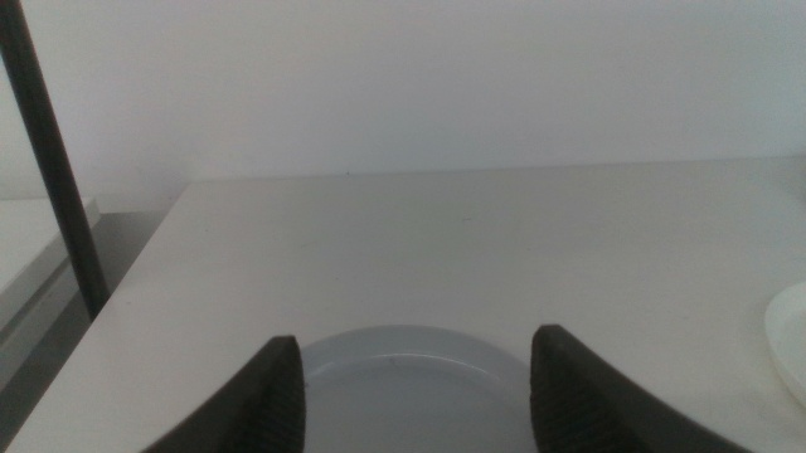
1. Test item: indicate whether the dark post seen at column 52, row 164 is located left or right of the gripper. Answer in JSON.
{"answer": "left"}
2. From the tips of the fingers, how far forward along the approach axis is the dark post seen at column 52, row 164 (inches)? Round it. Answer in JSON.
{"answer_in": 11}
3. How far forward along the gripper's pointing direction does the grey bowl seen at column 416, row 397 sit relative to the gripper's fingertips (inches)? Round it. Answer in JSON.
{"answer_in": 7}
